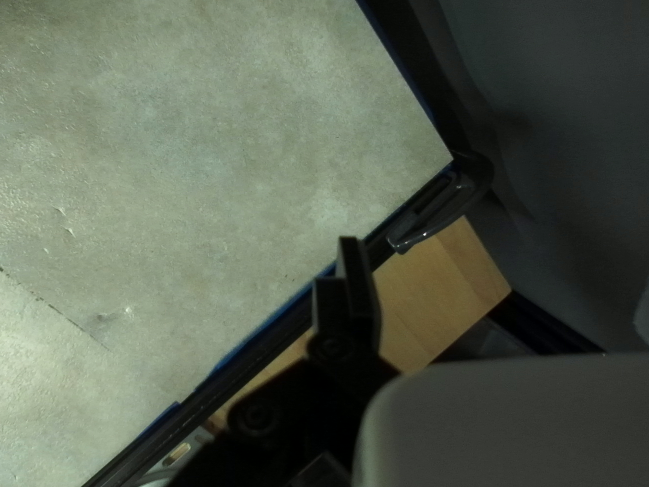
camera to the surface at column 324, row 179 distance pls 39.7 cm
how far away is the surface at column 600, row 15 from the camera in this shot 31.8 cm
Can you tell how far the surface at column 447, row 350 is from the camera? 52.6 cm
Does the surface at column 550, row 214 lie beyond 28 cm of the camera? Yes
